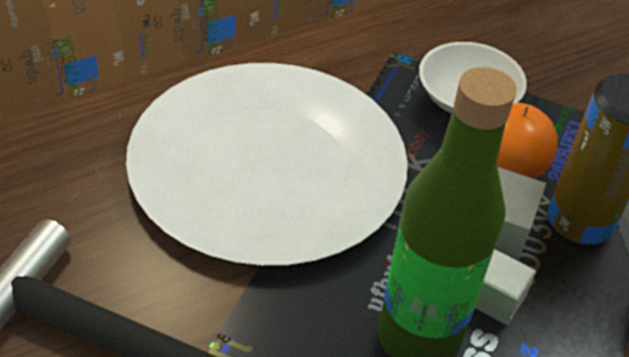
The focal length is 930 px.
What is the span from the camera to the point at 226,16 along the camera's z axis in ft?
3.680

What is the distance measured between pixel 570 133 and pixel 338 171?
8.33 inches

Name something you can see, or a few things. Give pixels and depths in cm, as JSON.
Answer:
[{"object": "plate", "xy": [266, 163], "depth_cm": 75.1}, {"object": "bottle", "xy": [449, 229], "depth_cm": 52.9}]

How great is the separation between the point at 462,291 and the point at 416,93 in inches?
11.65

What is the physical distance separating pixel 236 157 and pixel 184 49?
0.405 meters

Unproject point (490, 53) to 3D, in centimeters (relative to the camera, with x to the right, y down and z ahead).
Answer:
(15.7, -11.1, 83.6)

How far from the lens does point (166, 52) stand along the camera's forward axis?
1111 millimetres

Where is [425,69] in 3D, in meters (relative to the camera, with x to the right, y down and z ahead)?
(0.097, -0.095, 0.816)

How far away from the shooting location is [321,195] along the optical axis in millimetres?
731

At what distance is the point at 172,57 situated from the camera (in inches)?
44.14

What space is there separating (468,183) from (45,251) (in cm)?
31.2

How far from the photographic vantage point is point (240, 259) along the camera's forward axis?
669 millimetres

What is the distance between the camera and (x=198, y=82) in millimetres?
797

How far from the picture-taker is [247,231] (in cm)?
69.5

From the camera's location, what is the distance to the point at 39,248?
0.651 metres
